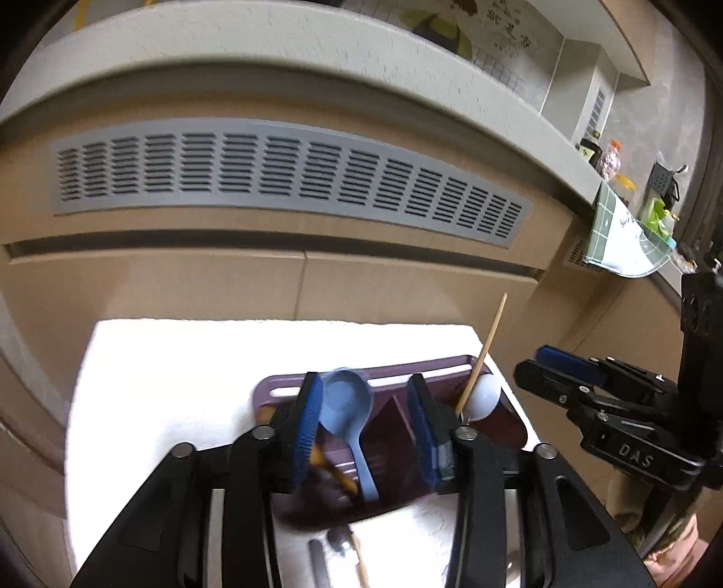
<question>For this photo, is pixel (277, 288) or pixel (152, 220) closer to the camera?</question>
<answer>Pixel (152, 220).</answer>
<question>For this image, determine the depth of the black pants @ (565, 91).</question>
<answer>No black pants in this image.</answer>
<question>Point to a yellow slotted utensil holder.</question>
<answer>Not visible.</answer>
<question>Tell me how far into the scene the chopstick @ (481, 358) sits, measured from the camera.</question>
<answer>~19.5 centimetres.</answer>
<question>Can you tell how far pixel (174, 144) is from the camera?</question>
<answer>~16.4 centimetres.</answer>
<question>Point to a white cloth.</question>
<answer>(181, 362)</answer>
